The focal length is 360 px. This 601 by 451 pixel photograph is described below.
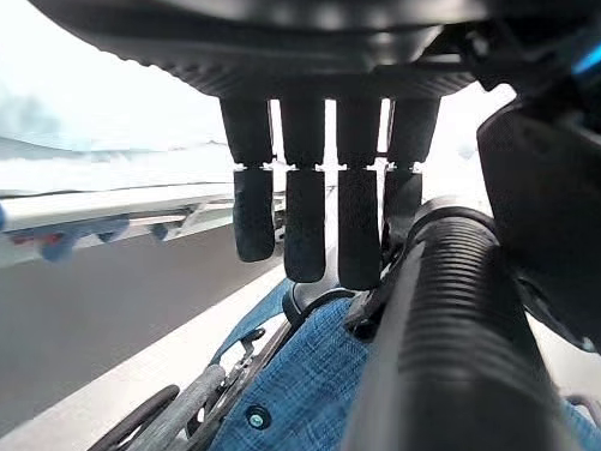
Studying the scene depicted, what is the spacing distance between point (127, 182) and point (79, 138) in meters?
0.06

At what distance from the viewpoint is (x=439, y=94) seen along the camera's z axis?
0.258ft

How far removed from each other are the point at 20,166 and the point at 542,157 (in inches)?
13.70

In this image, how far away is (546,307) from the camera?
0.231 ft

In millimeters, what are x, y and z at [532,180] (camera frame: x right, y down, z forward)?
(41, -8, 61)

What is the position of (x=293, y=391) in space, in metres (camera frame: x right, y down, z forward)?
(-0.003, 0.066, 0.146)

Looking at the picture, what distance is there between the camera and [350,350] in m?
0.14

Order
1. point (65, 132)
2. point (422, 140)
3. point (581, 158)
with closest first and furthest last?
point (581, 158) < point (422, 140) < point (65, 132)

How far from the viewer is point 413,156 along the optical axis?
11.4 cm

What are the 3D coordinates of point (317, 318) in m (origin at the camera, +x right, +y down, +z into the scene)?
(0.007, 0.039, 0.154)

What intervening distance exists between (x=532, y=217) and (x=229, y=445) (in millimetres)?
145

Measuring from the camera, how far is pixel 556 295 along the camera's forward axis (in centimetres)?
6.7

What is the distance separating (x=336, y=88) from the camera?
8.1 centimetres

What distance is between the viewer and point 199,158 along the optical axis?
461 millimetres

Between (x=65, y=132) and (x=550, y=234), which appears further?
(x=65, y=132)

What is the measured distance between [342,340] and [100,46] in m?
0.12

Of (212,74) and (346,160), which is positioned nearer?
(212,74)

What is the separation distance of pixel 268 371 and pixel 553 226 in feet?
0.41

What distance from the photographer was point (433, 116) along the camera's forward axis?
0.331 feet

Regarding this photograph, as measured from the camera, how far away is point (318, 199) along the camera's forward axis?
0.415 feet

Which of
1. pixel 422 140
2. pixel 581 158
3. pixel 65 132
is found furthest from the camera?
pixel 65 132

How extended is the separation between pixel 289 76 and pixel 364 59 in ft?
0.06

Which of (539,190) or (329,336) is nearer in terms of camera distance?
(539,190)
